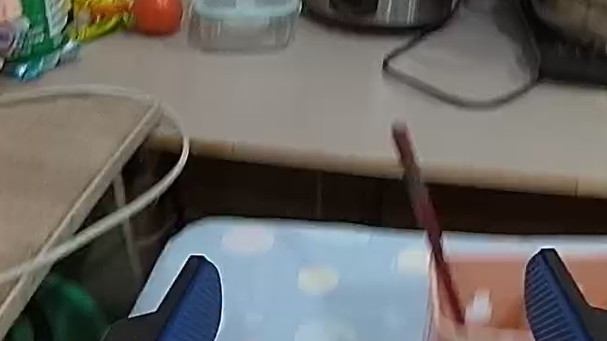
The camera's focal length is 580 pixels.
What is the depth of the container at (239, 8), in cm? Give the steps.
Physical span ≈ 14.7 cm
Opposite edges: (191, 9), (300, 9)
Apparent span = 300 - 191 = 109 px
Depth = focal length × physical span / apparent span = 580 × 14.7 / 109 = 78.2 cm
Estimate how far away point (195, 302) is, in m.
0.100
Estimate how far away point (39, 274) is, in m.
0.372
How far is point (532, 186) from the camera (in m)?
0.580
